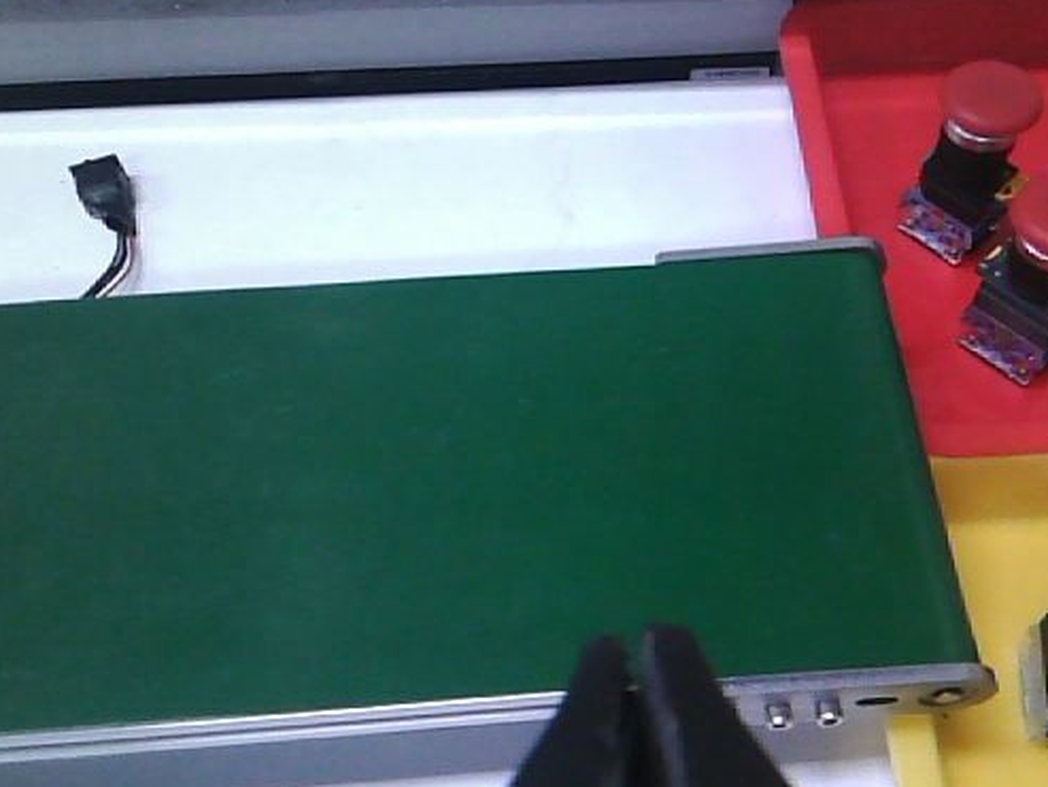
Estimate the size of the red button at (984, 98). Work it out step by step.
Physical size ≈ 3.7 cm
Edges: (940, 98), (1042, 98)
Size in pixels = 1042 - 940 = 102 px
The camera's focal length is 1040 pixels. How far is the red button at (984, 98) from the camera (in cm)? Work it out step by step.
Depth = focal length * physical size / size in pixels = 1040 * 3.7 / 102 = 37.7 cm
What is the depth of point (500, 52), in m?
0.503
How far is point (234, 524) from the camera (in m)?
0.310
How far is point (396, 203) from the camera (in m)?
0.472
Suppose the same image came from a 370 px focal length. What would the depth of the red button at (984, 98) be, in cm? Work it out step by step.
Depth = focal length * physical size / size in pixels = 370 * 3.7 / 102 = 13.4 cm
